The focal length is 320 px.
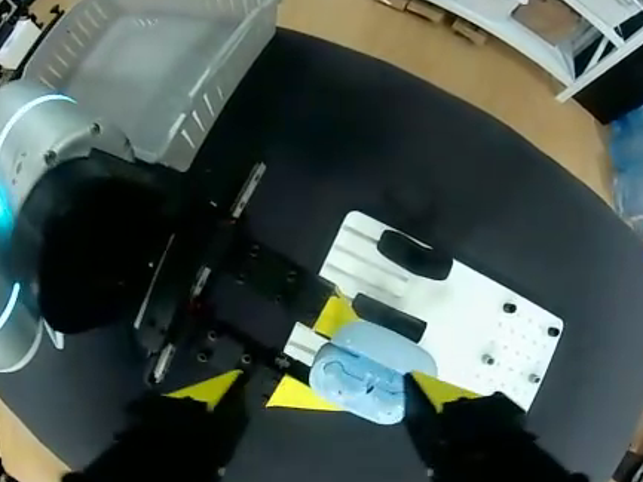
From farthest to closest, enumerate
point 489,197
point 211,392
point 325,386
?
point 489,197 > point 325,386 > point 211,392

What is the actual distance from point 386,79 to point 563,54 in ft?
5.23

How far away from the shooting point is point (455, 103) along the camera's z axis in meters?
0.33

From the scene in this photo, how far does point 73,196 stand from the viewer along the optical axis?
0.08 m

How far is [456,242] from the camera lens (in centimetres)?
30.3

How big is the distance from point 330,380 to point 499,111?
1.45 meters

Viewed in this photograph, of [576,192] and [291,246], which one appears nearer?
[291,246]

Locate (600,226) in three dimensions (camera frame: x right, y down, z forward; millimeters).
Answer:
(394, -31, 315)

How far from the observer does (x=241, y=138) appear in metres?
0.31

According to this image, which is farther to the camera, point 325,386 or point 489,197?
point 489,197

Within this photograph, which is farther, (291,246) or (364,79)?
(364,79)

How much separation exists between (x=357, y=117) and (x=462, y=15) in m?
1.34

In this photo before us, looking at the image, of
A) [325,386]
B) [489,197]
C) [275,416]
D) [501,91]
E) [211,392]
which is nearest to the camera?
[211,392]

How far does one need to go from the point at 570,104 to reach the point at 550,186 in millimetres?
1533

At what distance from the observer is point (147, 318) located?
0.444 feet

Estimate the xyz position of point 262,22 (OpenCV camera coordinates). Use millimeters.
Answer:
(-66, -235, 273)

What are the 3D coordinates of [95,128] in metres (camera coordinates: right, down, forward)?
(-0.133, -0.069, 0.141)

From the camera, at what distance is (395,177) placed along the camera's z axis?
0.31m

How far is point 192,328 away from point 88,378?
10.69 inches

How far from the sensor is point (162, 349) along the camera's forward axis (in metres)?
0.14

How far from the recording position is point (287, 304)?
137mm

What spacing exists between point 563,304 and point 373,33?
135.4 centimetres

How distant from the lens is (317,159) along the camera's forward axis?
0.31m
